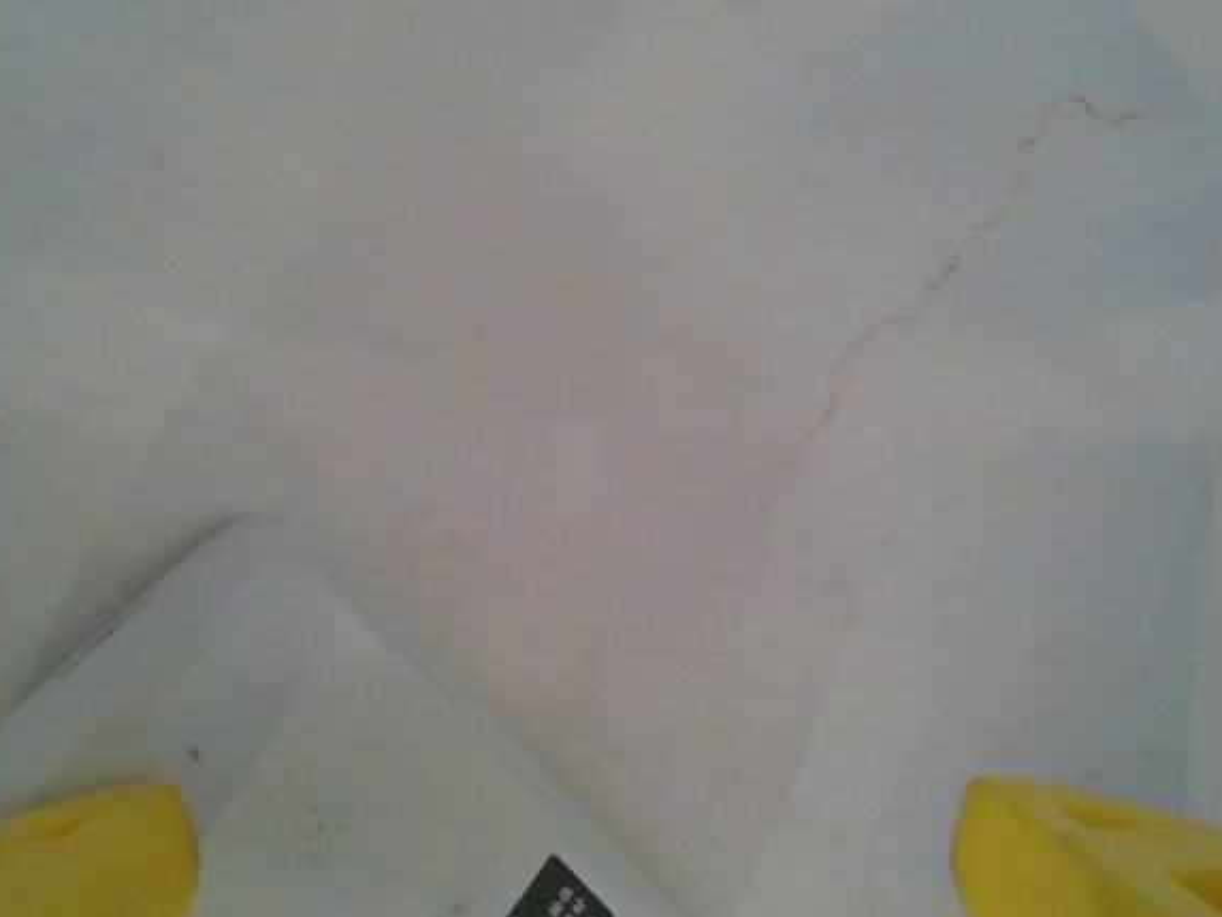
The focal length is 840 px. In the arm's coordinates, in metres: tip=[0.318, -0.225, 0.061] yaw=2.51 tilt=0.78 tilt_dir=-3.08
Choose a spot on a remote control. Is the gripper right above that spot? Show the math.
Remote control: pixel (333, 779)
Spot straight below the gripper: (455, 770)
Offset right in the picture: about -0.018 m
Offset up in the picture: about 0.002 m
Picture right, in the arm's axes = (cos(yaw), sin(yaw)) = (cos(2.51), sin(2.51)) = (-0.807, 0.590)
Picture up, in the arm's axes = (-sin(yaw), cos(yaw)) = (-0.590, -0.807)
Move = offset right * picture right + offset up * picture up = -0.018 * (-0.807, 0.590) + 0.002 * (-0.590, -0.807) = (0.013, -0.012) m
New position = tip + move = (0.318, -0.225) + (0.013, -0.012) = (0.331, -0.237) m
Length of the move = sqrt(0.013^2 + (-0.012)^2) = 0.018 m
Lined up (within 0.02 m)? 0.018 < 0.02, so yes
